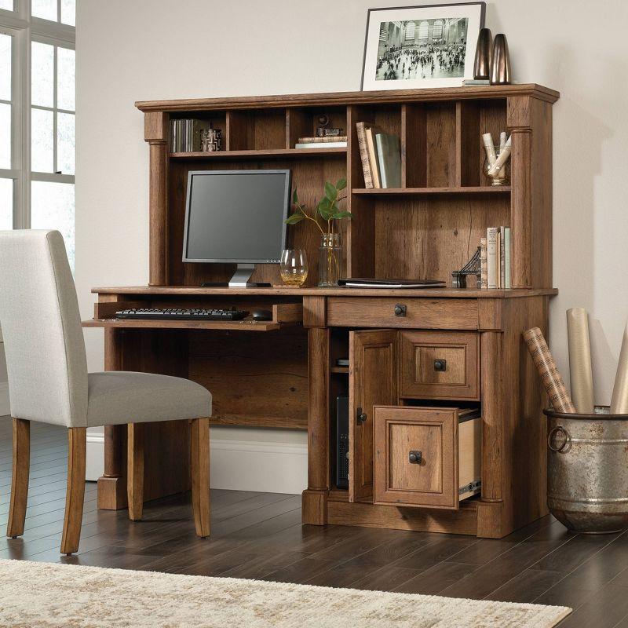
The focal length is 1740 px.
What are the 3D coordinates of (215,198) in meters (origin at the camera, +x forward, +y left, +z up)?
(6.79, 0.38, 0.45)

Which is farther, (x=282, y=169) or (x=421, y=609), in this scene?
(x=282, y=169)

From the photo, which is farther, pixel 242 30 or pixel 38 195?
pixel 38 195

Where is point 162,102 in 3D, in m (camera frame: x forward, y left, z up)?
(6.75, 0.59, 0.82)

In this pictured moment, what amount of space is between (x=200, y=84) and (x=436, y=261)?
52.6 inches

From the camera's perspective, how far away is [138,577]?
4616mm

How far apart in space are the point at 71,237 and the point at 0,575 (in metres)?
7.15

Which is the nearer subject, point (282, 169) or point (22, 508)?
point (22, 508)

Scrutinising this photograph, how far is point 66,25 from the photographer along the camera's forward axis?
11.3 meters

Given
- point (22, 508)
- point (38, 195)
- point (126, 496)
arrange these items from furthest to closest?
point (38, 195), point (126, 496), point (22, 508)

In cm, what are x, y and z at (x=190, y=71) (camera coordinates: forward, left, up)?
(717, 51, 100)

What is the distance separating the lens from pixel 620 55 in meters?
6.11

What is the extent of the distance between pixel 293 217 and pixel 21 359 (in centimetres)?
150

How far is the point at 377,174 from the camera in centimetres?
634

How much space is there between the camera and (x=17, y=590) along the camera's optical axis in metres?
4.41

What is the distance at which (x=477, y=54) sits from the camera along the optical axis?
20.3 ft

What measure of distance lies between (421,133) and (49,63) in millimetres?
5161

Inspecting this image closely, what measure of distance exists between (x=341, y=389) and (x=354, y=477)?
0.58m

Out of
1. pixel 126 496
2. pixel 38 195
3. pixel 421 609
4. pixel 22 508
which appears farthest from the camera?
pixel 38 195

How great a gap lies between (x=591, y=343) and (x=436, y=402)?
0.60 meters

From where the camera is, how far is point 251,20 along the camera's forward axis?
23.0 feet

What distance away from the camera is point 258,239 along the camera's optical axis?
6.64m

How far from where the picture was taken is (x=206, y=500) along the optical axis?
18.2 feet
